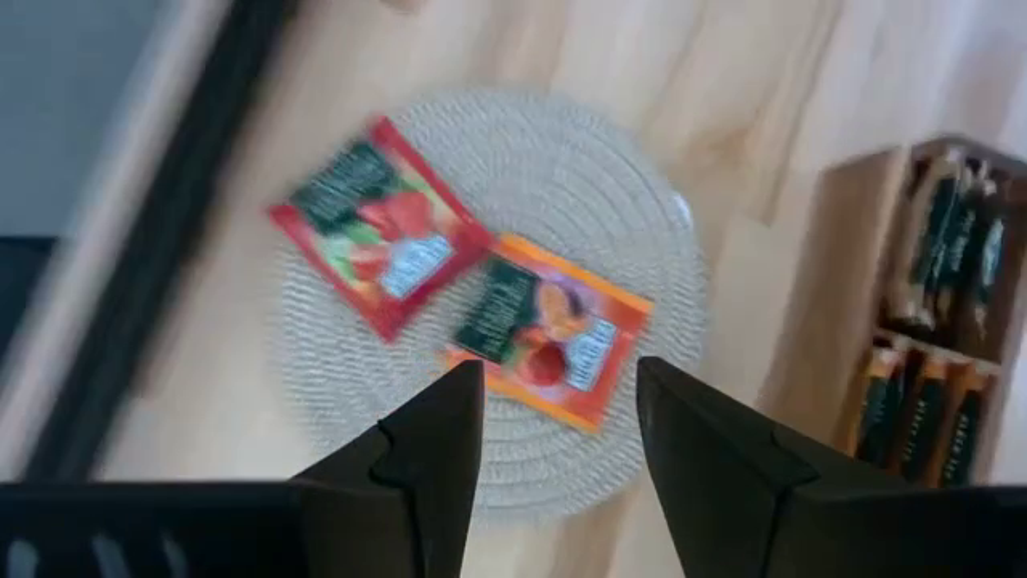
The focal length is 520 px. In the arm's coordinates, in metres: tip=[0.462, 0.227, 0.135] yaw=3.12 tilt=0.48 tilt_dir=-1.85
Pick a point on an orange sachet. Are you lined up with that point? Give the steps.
Orange sachet: pixel (549, 328)
Where the gripper would land: (506, 369)
Offset right in the image ~ 0.019 m
Offset up in the image ~ 0.017 m
Image right, in the arm's axes = (cos(yaw), sin(yaw)) = (cos(3.12), sin(3.12)) = (-1.000, 0.022)
Image up, in the arm's axes = (-sin(yaw), cos(yaw)) = (-0.022, -1.000)
Move = offset right * image right + offset up * image up = 0.019 * (-1.000, 0.022) + 0.017 * (-0.022, -1.000) = (-0.019, -0.017) m
New position = tip + move = (0.462, 0.227) + (-0.019, -0.017) = (0.443, 0.210) m
Length of the move = sqrt((-0.019)**2 + (-0.017)**2) = 0.025 m
Lined up (within 0.02 m)? 0.025 >= 0.02, so no
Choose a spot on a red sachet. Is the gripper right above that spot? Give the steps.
Red sachet: pixel (377, 227)
Where the gripper would land: (506, 369)
Offset right in the image ~ -0.055 m
Offset up in the image ~ 0.060 m
Image right, in the arm's axes = (cos(yaw), sin(yaw)) = (cos(3.12), sin(3.12)) = (-1.000, 0.022)
Image up, in the arm's axes = (-sin(yaw), cos(yaw)) = (-0.022, -1.000)
Move = offset right * image right + offset up * image up = -0.055 * (-1.000, 0.022) + 0.060 * (-0.022, -1.000) = (0.054, -0.061) m
New position = tip + move = (0.462, 0.227) + (0.054, -0.061) = (0.516, 0.166) m
Length of the move = sqrt(0.054**2 + (-0.061)**2) = 0.081 m
Lined up (within 0.02 m)? 0.081 >= 0.02, so no
